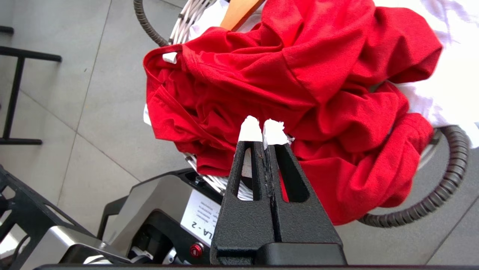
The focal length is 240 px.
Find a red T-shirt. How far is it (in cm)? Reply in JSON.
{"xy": [299, 82], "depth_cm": 19.8}
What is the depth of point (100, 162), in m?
1.06
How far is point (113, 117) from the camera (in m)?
1.00
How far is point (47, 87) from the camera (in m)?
1.20
